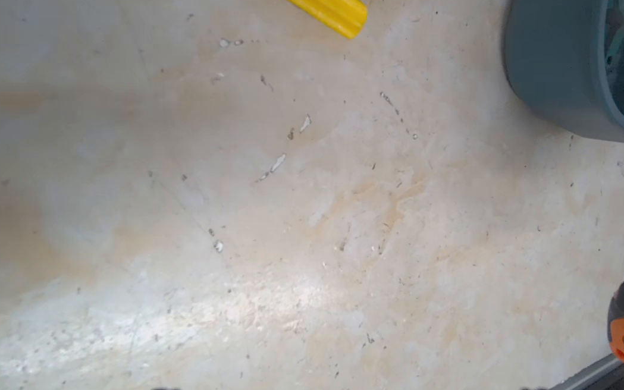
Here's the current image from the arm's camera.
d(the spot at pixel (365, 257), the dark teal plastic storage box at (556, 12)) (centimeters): 16.4
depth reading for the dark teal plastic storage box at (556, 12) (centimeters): 20.7
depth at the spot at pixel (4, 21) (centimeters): 12.8
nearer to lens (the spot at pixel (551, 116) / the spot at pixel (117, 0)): spot at pixel (117, 0)
